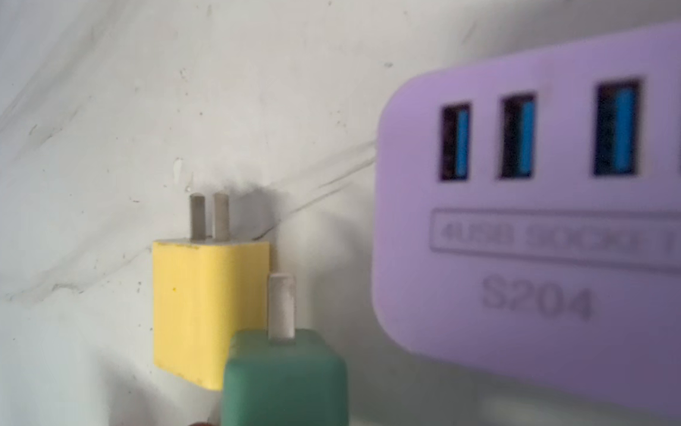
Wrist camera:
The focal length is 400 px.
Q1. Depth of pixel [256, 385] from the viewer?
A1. The camera is 7.5 cm from pixel [256, 385].

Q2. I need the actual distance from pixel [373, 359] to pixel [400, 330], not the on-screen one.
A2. Somewhere around 4.1 cm.

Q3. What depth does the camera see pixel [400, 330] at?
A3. About 8.1 cm from the camera.

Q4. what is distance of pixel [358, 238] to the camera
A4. 11.8 cm.

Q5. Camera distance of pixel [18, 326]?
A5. Approximately 29.1 cm.

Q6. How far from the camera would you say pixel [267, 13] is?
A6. I'd estimate 13.6 cm.

